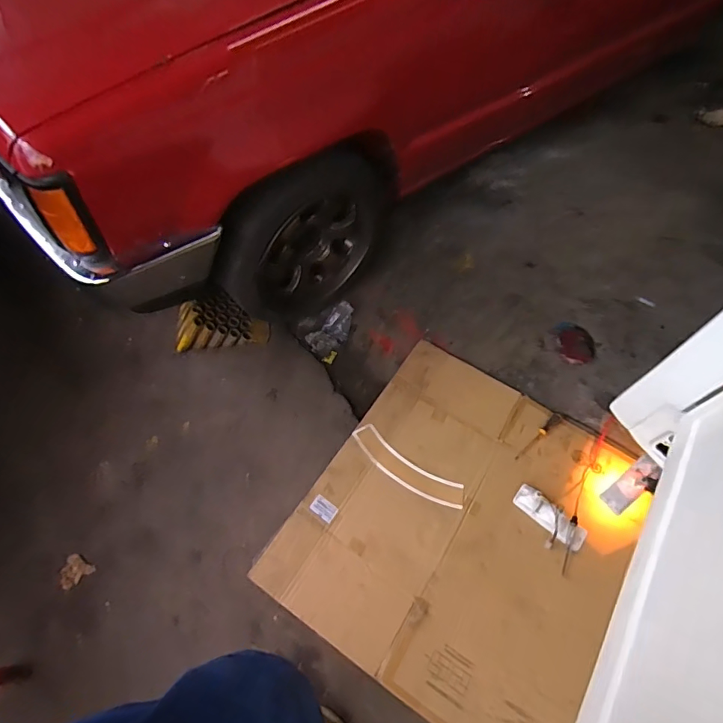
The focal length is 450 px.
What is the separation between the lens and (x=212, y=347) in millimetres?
1617

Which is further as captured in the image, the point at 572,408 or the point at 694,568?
the point at 572,408

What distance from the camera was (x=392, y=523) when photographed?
4.550 ft

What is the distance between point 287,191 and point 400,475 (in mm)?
940

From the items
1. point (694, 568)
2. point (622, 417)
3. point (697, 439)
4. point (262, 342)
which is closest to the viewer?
point (694, 568)

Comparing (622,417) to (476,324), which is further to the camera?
(476,324)

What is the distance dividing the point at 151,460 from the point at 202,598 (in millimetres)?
452

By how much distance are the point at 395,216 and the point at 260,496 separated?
1.145 meters

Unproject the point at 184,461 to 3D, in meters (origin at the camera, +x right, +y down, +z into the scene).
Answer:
(-0.562, 0.317, 1.433)

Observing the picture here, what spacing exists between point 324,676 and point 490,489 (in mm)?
718

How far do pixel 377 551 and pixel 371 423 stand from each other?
0.402m

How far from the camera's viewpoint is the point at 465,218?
1.913 metres

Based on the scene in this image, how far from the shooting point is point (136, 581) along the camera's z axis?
1260 mm

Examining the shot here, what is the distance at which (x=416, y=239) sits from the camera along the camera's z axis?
184.4 centimetres

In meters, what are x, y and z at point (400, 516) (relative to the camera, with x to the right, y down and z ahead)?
(0.122, 0.481, 1.398)

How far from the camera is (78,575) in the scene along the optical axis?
127.9 cm

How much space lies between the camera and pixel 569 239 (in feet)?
6.237

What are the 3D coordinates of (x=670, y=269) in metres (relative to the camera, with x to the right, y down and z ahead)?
(1.433, -0.428, 2.090)

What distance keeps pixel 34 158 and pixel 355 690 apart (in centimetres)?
144.2

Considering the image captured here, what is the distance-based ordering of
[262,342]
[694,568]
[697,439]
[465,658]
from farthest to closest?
[262,342] → [465,658] → [697,439] → [694,568]

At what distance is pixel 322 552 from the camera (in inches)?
52.10

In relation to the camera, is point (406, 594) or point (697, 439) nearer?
point (697, 439)

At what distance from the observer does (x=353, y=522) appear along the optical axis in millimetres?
1376
